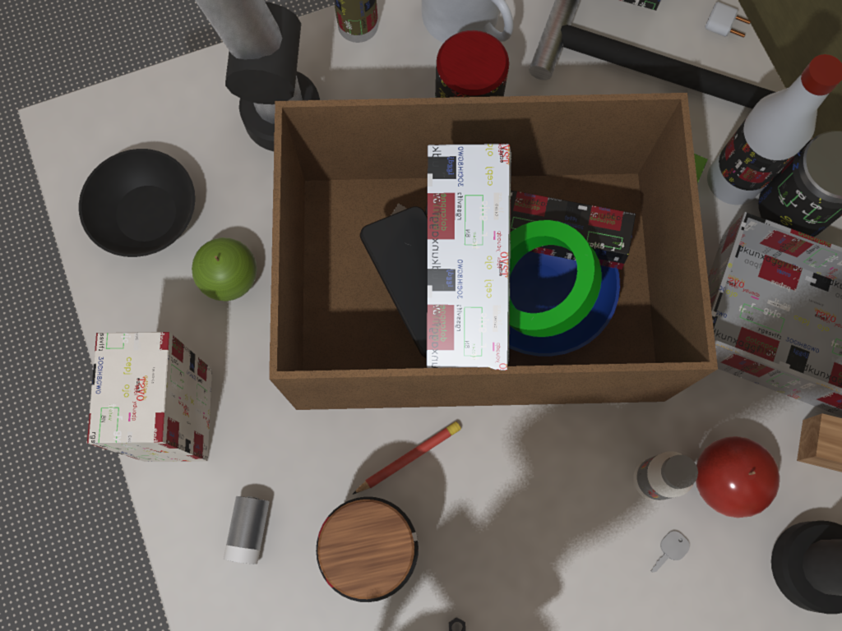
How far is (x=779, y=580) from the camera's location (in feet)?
2.810

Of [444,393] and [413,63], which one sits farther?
[413,63]

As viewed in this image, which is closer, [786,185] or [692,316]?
[692,316]

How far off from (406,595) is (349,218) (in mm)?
397

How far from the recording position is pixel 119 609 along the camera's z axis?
168.6cm

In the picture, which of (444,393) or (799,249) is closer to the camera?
(444,393)

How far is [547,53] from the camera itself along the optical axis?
990mm

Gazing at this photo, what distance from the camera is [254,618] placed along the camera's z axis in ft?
2.827

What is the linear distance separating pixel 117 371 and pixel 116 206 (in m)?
0.277

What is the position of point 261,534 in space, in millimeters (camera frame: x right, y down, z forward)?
(-155, 213, 863)

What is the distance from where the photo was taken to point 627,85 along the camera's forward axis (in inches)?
39.74

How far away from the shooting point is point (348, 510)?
0.757 metres

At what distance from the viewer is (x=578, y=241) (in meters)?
0.814

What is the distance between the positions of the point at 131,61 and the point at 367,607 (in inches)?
60.24

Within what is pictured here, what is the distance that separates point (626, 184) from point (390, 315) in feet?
0.977

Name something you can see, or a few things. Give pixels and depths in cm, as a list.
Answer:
- hammer (632, 59): 99.3 cm

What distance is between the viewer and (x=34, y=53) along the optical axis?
199.0cm

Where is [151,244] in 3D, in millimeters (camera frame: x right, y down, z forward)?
(-289, -76, 951)
